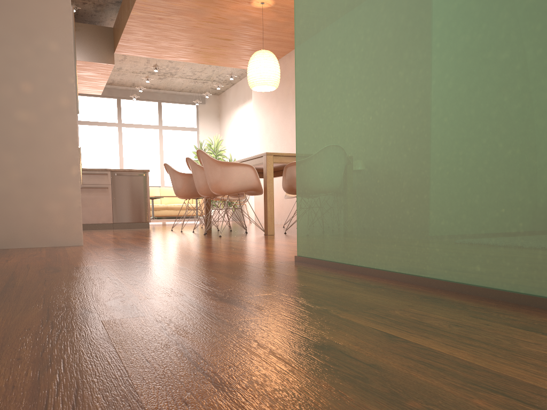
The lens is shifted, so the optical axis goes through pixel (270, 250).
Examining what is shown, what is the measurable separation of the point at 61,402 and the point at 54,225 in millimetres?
3230

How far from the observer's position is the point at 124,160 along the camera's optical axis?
11937 mm

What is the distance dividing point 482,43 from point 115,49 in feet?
23.9

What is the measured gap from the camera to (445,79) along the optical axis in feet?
4.53

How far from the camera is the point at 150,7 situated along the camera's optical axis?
5.87m

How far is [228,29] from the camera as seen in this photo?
663cm

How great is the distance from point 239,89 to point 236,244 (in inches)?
353

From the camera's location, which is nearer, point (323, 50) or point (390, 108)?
point (390, 108)

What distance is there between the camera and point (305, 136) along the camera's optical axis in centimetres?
214

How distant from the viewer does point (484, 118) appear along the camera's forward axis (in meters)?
1.27

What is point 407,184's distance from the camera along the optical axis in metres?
1.55

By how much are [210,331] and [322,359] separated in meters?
0.28

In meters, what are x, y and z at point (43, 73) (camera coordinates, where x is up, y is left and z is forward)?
(1.29, 1.65, 3.43)

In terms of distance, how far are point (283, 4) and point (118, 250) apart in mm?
4277

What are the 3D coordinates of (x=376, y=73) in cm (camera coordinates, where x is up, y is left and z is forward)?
(63, -38, 166)

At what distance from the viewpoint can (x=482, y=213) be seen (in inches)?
50.7

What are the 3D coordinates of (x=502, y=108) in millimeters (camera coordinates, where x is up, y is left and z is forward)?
(366, -600, 1213)

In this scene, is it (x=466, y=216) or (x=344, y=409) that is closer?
(x=344, y=409)

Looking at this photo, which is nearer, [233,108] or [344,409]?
[344,409]

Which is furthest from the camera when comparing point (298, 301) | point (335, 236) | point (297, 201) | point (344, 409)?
point (297, 201)

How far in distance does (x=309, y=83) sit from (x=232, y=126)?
10338mm

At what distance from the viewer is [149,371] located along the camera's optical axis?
0.73 m

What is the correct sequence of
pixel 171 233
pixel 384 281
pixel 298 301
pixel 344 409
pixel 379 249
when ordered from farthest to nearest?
pixel 171 233 → pixel 379 249 → pixel 384 281 → pixel 298 301 → pixel 344 409
